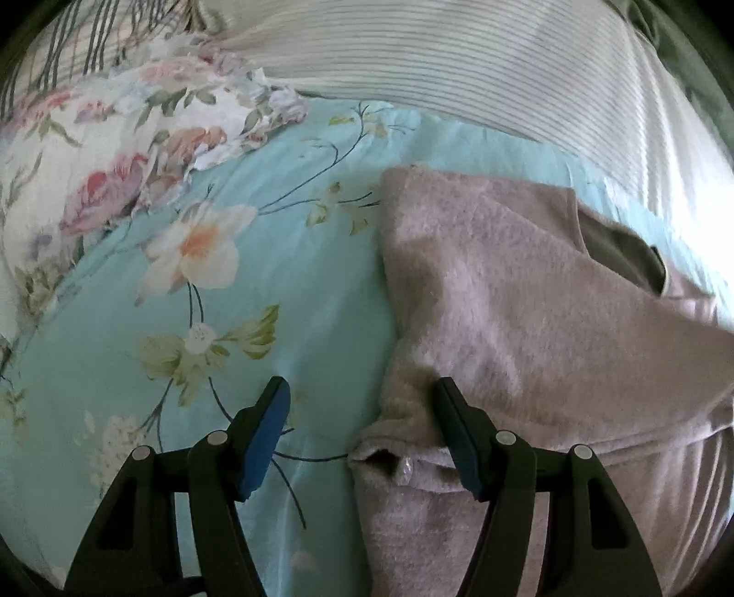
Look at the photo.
Measured from the camera, the spot at pixel (218, 147) is 9.6 inches away.
From the lens, the spot at pixel (168, 140) is about 8.0 inches away.
The spot at pixel (444, 507) sits 3.8 inches from the camera.
The depth of the spot at pixel (540, 213) is 7.8 inches.
